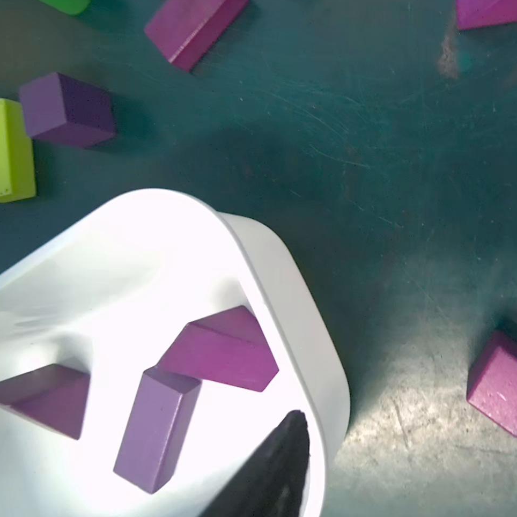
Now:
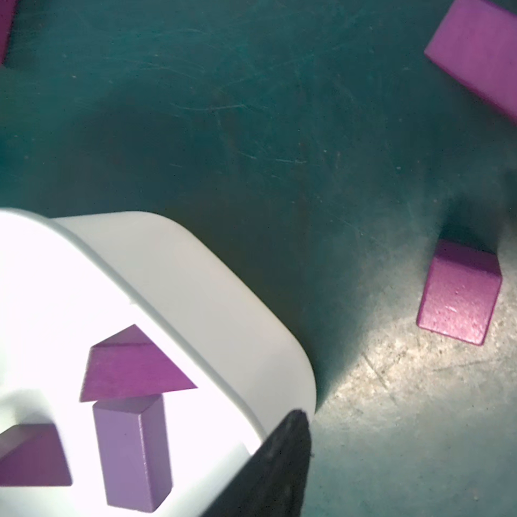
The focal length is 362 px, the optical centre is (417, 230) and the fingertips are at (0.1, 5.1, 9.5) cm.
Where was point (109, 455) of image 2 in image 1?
[135, 423]
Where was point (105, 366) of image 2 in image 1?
[190, 342]
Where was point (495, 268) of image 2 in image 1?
out of view
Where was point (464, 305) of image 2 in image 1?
[513, 397]
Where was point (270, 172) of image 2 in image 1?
[370, 225]
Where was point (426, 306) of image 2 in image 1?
[480, 386]
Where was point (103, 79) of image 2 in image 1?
[263, 109]
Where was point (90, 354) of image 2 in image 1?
[184, 328]
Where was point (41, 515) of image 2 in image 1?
[36, 459]
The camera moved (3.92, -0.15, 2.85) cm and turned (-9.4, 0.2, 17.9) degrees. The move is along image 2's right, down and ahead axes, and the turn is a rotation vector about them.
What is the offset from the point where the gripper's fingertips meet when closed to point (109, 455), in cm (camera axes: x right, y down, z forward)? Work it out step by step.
Match in image 1: (135, 423)
Lens distortion: small
With the camera's turn undone = (135, 423) rotated by (9.4, -0.2, -17.9) degrees = (215, 422)
Shift in x = 215 - 109 = 106 px
Pixels from centre = 215 - 417 = -202 px
Depth = (focal length × move right - pixels from centre × move ahead) / shift = (362 × 3.92 - (-202) × 2.85) / 106 = (1419.04 - (-575.7)) / 106 = 1994.74 / 106 = 18.8 cm
Right of the camera ≈ -16.0 cm
Down from the camera ≈ 10.9 cm
Offset = (right, down, depth) - fingertips = (-16.0, 10.9, 18.8) - (0.1, 5.1, 9.5) = (-16.1, 5.8, 9.3) cm
Would closing now pinch that exact spot? no
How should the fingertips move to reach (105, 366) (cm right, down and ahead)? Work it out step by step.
Match in image 1: (190, 342)
Lens distortion: small
With the camera's turn undone = (190, 342) rotated by (9.4, -0.2, -17.9) degrees = (234, 341)
Shift in x = 234 - 105 = 129 px
Pixels from centre = 234 - 417 = -183 px
Depth = (focal length × move right - pixels from centre × move ahead) / shift = (362 × 3.92 - (-183) × 2.85) / 129 = (1419.04 - (-521.55)) / 129 = 1940.59 / 129 = 15.0 cm
Right of the camera ≈ -12.9 cm
Down from the camera ≈ 5.3 cm
Offset = (right, down, depth) - fingertips = (-12.9, 5.3, 15.0) - (0.1, 5.1, 9.5) = (-13.0, 0.2, 5.5) cm
Would closing now pinch that exact spot? no
